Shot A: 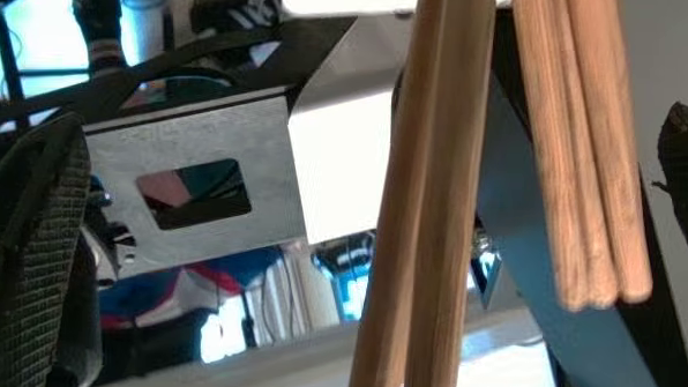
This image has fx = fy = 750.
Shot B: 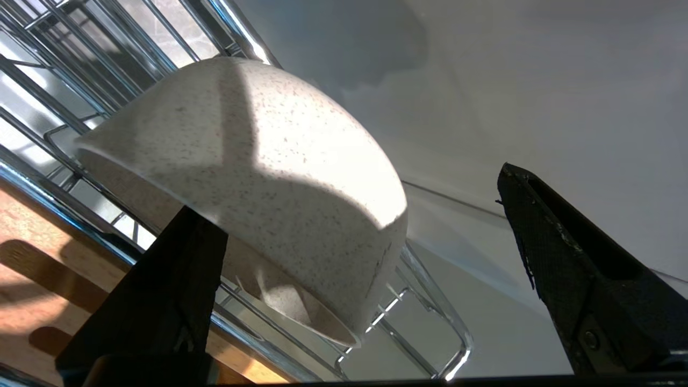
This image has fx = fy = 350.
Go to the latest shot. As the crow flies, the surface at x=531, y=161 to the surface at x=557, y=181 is 2 centimetres.
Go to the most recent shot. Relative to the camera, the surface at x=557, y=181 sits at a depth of 21 centimetres.
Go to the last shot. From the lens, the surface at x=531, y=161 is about 21 centimetres away.
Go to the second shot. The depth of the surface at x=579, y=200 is 21 centimetres.
